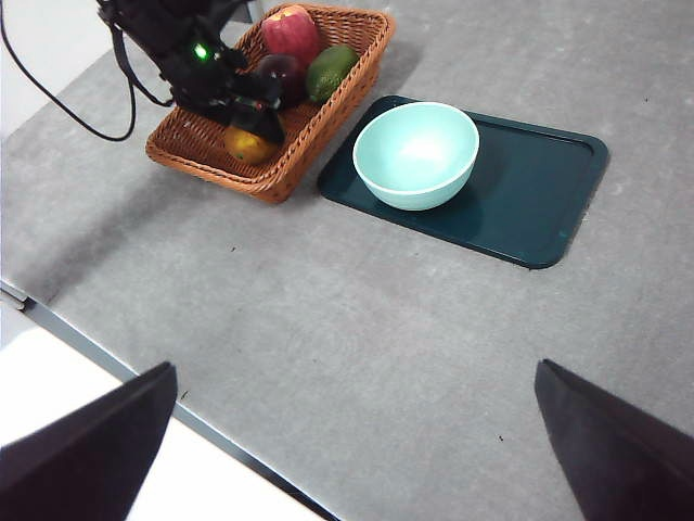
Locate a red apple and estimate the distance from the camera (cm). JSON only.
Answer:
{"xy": [290, 30], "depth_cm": 59.0}

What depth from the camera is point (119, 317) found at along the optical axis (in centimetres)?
50.7

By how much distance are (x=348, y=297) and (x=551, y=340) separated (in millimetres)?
178

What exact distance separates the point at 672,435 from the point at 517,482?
297 millimetres

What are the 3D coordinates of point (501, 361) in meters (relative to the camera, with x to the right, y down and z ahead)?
(0.117, 0.083, 0.395)

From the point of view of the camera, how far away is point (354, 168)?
54.5 centimetres

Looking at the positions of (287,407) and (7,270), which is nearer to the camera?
(287,407)

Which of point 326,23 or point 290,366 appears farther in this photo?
point 326,23

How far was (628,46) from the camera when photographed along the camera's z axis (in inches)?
21.80

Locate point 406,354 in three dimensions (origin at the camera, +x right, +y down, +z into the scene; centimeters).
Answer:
(4.3, 8.1, 41.6)

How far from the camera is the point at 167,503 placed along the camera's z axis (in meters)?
0.395

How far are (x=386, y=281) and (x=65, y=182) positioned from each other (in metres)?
0.471

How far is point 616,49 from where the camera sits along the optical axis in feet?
1.823

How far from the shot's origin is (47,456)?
8.0cm

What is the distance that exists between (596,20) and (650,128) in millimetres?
190

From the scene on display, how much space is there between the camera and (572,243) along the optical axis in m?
0.437

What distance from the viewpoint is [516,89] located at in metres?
0.557

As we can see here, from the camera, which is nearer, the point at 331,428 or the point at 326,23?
the point at 331,428
